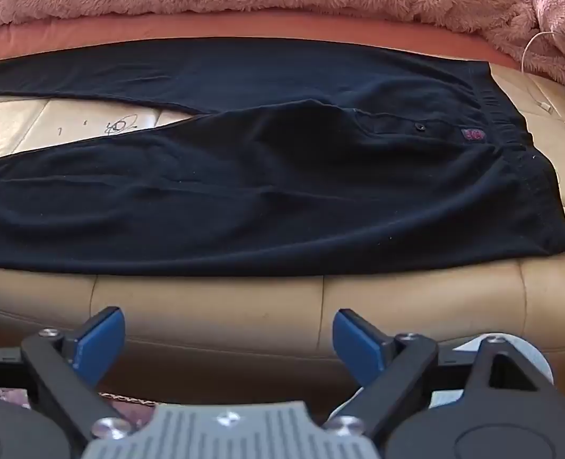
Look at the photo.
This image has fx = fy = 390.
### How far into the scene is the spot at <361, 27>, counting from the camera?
0.618m

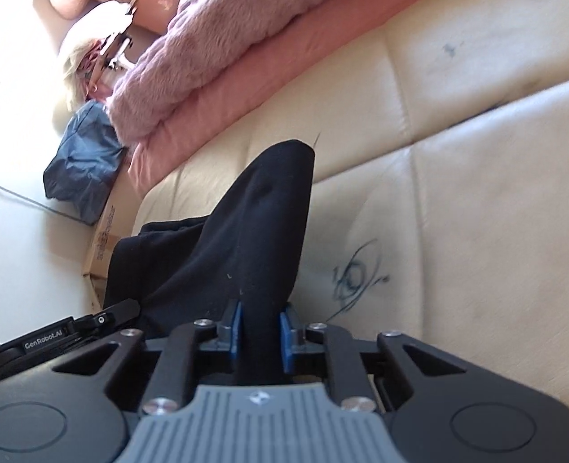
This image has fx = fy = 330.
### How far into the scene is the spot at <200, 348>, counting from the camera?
0.087m

